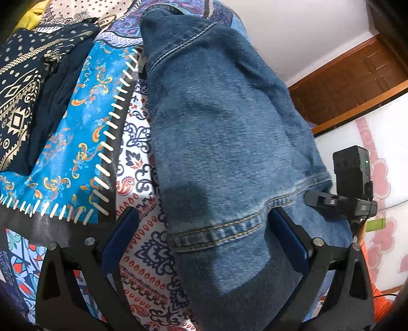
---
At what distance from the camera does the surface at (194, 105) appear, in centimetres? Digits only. 9.1
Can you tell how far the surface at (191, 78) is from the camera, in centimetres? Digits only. 9.7
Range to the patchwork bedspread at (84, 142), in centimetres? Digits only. 10.1
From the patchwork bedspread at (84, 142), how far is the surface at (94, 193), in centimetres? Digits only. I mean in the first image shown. 4.4
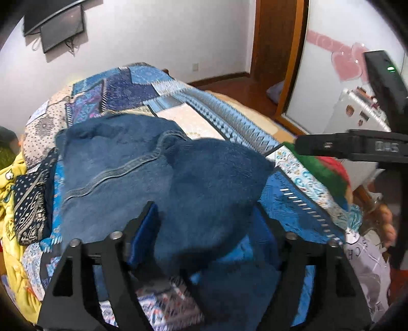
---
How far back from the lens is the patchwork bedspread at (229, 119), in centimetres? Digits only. 34.1
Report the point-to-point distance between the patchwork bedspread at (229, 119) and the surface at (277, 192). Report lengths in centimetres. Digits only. 19.5
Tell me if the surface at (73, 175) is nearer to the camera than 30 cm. Yep.
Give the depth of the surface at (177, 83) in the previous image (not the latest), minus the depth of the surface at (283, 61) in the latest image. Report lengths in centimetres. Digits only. -122.1
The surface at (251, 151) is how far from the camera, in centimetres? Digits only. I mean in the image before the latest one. 8.9
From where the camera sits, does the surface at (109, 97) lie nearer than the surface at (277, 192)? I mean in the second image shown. Nope.
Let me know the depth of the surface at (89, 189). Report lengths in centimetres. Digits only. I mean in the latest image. 14.6
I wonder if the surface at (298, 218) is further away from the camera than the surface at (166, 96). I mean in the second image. Nope.
